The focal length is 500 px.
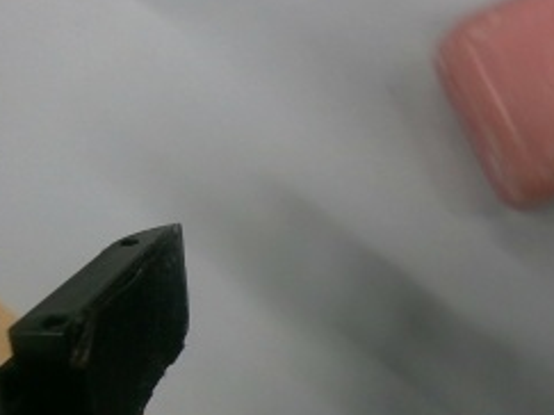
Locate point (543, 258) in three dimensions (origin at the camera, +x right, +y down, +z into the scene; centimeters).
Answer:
(8.0, 1.5, 14.0)

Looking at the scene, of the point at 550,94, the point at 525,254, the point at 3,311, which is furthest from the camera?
the point at 3,311

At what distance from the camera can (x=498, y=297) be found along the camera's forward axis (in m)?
0.141

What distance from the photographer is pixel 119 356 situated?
0.237 feet

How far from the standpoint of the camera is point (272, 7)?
165mm

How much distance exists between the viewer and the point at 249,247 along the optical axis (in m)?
0.157

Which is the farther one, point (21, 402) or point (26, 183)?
point (26, 183)

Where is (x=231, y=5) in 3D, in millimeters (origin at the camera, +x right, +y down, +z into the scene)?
(-14, -66, 168)

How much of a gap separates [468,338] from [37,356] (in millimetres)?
118

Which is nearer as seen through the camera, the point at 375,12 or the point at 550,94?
the point at 550,94

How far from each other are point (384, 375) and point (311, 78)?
0.095 m

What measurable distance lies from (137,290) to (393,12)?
124mm

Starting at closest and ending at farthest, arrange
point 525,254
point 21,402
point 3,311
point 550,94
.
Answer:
point 21,402, point 550,94, point 525,254, point 3,311

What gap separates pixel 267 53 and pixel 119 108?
5.1 centimetres

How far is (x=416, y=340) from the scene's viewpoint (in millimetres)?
144

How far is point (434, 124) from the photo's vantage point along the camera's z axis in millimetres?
151

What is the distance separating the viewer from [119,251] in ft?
0.274

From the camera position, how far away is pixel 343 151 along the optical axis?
15.5 cm

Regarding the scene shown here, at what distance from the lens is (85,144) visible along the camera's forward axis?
0.171 metres

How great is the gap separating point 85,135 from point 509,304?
144 mm

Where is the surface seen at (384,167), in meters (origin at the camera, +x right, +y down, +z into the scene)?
(0.034, -0.012, 0.152)

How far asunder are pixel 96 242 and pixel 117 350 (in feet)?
0.332

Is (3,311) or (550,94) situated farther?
(3,311)
